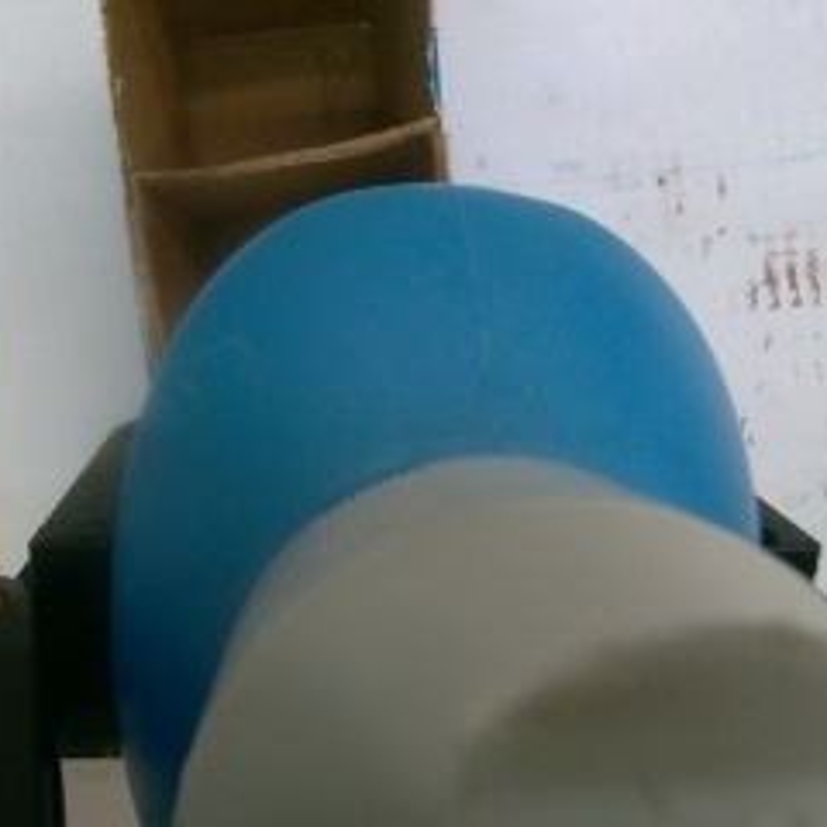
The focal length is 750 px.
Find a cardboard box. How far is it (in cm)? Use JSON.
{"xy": [270, 94], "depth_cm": 38.5}
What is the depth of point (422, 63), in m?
0.241
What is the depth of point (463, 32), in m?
0.386
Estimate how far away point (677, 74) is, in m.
0.385
